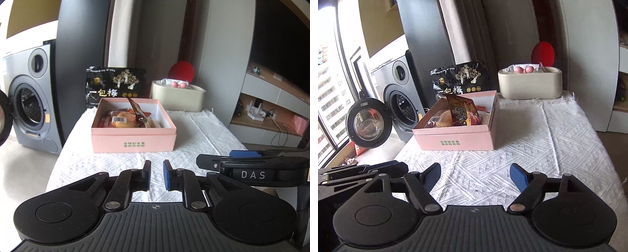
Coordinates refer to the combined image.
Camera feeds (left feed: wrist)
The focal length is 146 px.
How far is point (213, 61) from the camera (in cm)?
103.8
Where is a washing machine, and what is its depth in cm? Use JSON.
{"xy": [32, 97], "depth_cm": 74.5}
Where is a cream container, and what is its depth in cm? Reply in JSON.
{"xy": [177, 97], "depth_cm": 57.6}
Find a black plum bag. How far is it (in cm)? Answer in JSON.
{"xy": [116, 84], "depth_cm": 52.8}
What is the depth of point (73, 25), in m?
0.520
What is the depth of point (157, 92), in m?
0.566
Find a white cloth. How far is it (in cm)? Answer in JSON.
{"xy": [203, 134], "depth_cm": 47.1}
